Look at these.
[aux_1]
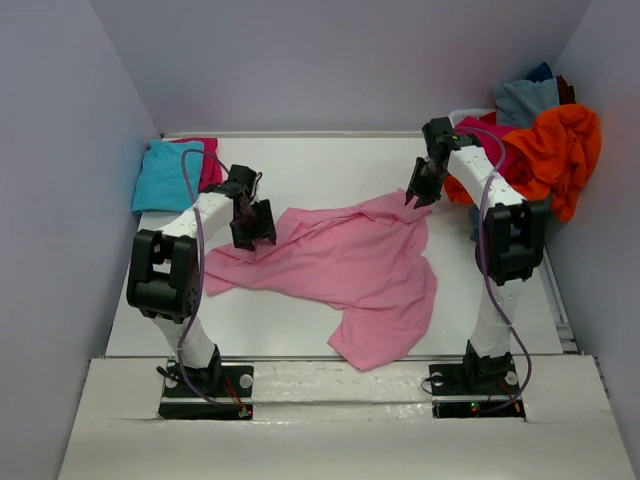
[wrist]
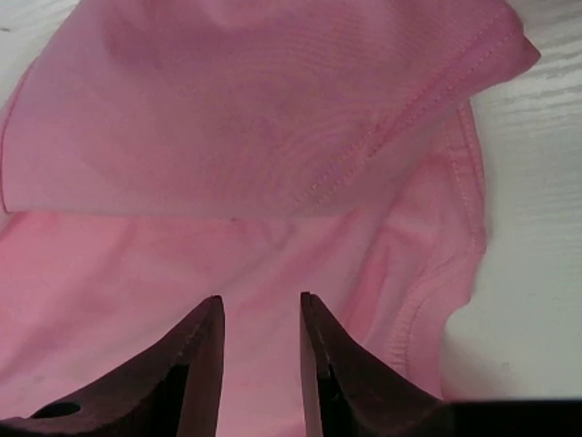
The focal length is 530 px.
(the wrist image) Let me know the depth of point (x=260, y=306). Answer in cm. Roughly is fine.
27 centimetres.
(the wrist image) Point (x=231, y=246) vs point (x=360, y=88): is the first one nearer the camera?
No.
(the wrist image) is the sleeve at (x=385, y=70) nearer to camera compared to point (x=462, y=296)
Yes.
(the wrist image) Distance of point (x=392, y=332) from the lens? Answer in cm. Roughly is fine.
26 centimetres.
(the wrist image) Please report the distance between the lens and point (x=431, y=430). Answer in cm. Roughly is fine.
3 centimetres.
